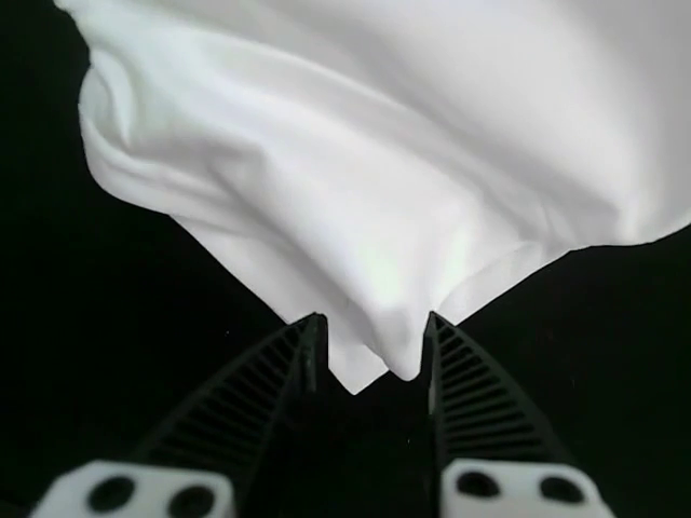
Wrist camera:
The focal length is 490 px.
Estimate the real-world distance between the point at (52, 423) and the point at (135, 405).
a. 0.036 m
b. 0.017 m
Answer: a
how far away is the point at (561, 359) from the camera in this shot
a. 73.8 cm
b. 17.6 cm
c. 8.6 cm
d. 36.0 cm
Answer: b
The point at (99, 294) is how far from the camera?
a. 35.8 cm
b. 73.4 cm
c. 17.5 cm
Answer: c
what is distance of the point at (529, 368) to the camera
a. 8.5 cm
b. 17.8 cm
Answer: b
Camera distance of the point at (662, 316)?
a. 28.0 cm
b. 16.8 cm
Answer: b
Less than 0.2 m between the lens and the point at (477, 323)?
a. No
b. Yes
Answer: b
